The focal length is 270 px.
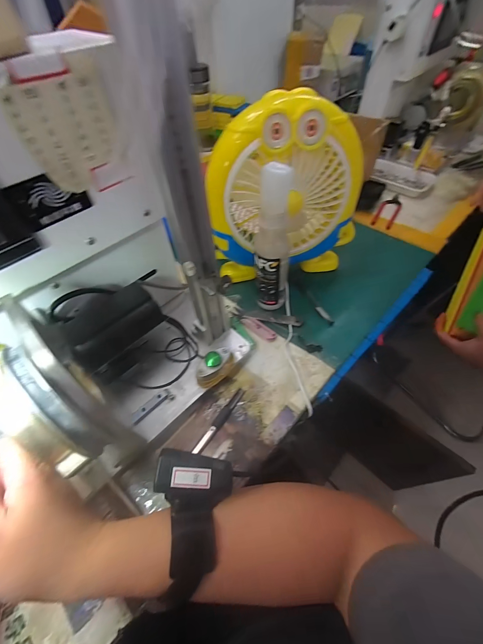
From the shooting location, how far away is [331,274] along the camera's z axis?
0.520 meters

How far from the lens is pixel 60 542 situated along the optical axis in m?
0.201

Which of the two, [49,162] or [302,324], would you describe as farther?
[302,324]

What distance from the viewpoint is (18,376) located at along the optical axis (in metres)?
0.192

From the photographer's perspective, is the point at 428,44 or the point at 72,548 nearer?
the point at 72,548

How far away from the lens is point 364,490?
892 mm

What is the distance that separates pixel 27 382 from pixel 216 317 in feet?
0.770

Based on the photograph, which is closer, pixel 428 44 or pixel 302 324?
pixel 302 324

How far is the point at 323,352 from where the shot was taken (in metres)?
0.406

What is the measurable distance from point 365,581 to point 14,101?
0.447 meters

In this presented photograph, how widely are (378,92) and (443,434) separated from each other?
110.9 cm

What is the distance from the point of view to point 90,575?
0.198 metres

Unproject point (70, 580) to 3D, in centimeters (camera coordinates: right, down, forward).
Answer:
(-12.3, 18.7, 19.3)

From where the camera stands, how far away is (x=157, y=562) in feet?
0.685

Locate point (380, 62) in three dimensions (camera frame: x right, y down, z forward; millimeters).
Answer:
(323, -603, 621)

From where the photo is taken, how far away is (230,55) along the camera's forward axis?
37.12 inches

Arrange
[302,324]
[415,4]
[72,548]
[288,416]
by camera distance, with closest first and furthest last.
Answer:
[72,548]
[288,416]
[302,324]
[415,4]

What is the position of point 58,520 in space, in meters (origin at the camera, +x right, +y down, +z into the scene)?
(-0.143, 0.154, 0.208)

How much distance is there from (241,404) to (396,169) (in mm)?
747

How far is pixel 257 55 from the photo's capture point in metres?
0.947

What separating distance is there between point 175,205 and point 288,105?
228mm

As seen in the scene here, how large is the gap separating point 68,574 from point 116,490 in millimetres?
115

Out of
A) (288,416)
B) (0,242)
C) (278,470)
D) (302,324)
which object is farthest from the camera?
(278,470)
